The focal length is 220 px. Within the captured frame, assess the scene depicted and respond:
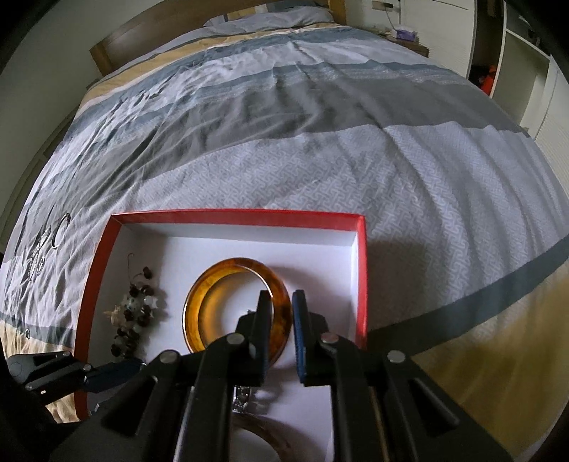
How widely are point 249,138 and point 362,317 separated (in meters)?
0.198

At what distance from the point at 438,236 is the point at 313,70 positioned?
0.345 metres

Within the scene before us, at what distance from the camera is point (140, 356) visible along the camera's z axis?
12.9 cm

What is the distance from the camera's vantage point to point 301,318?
0.308ft

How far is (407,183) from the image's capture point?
0.501 ft

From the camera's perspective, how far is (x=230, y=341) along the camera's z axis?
0.077 meters

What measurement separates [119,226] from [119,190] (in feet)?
0.344

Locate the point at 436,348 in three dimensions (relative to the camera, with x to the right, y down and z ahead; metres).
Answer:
(0.096, 0.068, 0.098)

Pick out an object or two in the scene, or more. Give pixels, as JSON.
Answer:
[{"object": "amber bangle", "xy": [199, 301]}]

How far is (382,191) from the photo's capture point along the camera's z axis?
0.501 ft

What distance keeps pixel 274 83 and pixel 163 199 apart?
0.250 m

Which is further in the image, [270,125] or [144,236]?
[270,125]

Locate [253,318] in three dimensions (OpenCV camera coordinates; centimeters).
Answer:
(-1.3, 3.7, 9.7)

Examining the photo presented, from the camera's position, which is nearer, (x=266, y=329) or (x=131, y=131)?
(x=266, y=329)

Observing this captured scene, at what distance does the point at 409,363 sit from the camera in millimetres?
60

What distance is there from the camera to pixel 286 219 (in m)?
0.125

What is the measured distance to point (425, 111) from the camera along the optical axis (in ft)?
0.650

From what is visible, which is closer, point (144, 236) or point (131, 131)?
point (144, 236)
